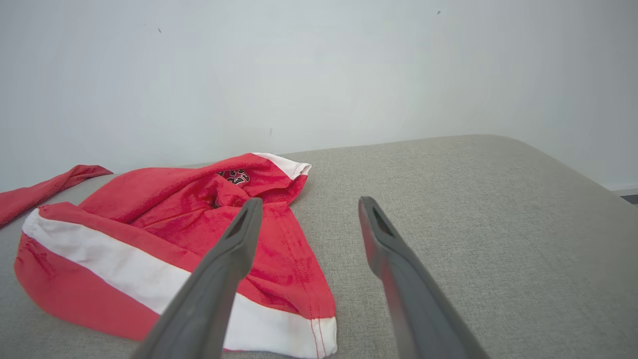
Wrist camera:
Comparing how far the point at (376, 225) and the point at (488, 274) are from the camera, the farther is the point at (488, 274).
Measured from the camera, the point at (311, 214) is 27.6 centimeters away.
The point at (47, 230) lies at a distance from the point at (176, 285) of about 15.0 centimeters.
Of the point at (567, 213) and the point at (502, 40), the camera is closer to the point at (567, 213).
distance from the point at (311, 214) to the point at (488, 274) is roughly 17.1 centimeters
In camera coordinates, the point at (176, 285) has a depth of 19.7 centimeters.
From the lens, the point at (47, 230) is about 22.0 centimeters away.
